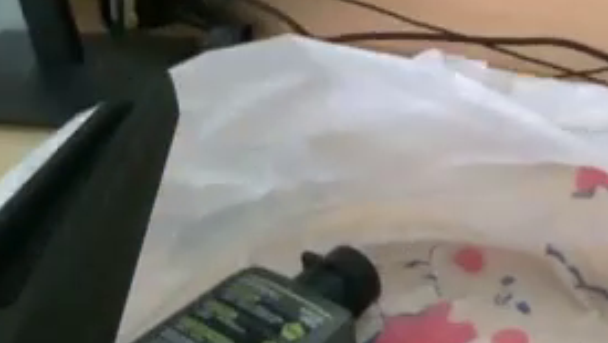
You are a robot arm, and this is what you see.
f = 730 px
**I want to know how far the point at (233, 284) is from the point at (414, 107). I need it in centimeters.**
11.1cm.

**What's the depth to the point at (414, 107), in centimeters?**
32.8cm.

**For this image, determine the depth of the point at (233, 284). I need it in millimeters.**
322mm.

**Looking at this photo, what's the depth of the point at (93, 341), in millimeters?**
93mm.

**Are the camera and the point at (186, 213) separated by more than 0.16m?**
Yes.

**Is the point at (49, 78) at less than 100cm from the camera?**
Yes.

